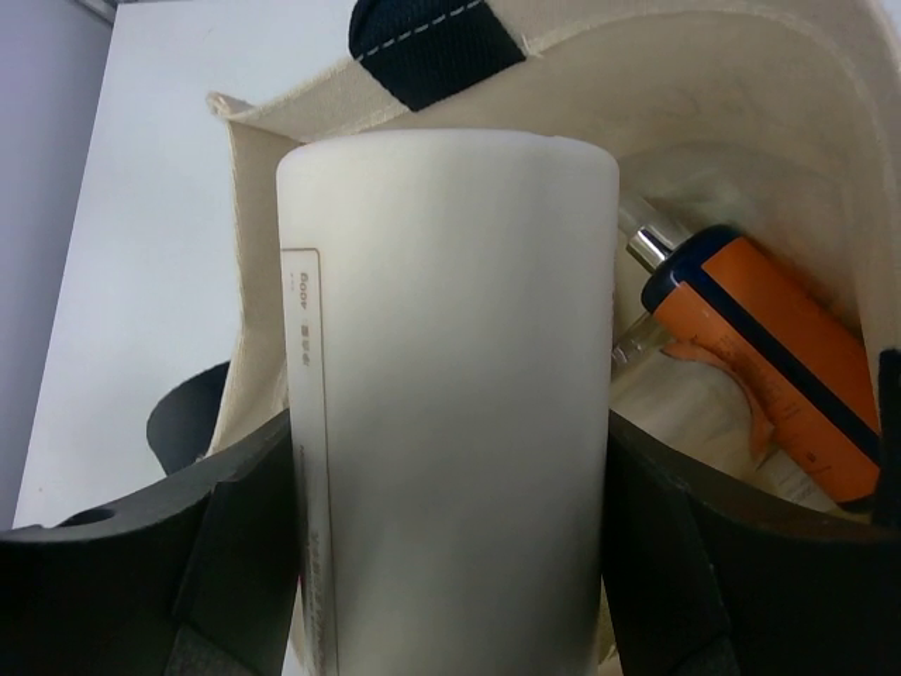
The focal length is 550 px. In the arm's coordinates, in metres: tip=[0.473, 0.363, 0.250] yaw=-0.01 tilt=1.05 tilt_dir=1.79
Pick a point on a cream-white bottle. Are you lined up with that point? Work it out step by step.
Cream-white bottle: pixel (451, 324)
Where the gripper would land if it went straight down: (449, 415)
Offset right in the image: about 0.026 m
Offset up in the image: about 0.013 m
Image right, in the arm's axes = (cos(yaw), sin(yaw)) = (cos(-0.01), sin(-0.01)) = (1.000, -0.010)
Image up, in the arm's axes = (-sin(yaw), cos(yaw)) = (0.010, 1.000)
Move = offset right * image right + offset up * image up = 0.026 * (1.000, -0.010) + 0.013 * (0.010, 1.000) = (0.026, 0.013) m
Goal = tip + move = (0.473, 0.363) + (0.026, 0.013) = (0.499, 0.376) m
Distance to move = sqrt(0.026^2 + 0.013^2) = 0.029 m
Lined up (within 0.02 m)? 0.029 >= 0.02, so no
